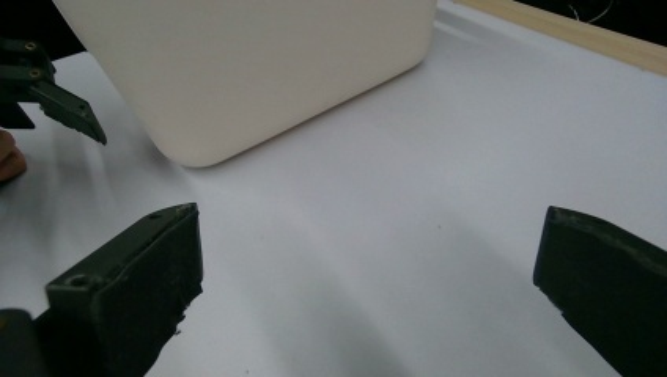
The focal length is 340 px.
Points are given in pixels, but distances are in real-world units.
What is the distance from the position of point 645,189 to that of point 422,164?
129mm

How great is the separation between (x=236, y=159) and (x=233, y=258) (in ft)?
0.274

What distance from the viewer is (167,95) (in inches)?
7.57

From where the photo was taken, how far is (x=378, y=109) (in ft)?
0.906

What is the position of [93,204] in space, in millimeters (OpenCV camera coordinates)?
(-166, 12, 235)

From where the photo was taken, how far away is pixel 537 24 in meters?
0.343

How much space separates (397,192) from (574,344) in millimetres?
116

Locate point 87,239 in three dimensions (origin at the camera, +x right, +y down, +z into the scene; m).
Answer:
(-0.157, 0.033, 0.217)

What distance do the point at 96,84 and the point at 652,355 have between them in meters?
0.424

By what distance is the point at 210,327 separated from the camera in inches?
6.83

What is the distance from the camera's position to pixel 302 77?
232mm

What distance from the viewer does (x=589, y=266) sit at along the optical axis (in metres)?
0.075

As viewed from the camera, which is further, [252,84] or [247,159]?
[247,159]

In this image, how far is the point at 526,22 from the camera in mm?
349

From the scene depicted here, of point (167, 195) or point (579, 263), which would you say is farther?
point (167, 195)

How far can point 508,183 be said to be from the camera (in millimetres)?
214

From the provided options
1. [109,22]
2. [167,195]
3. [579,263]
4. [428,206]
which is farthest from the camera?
[167,195]
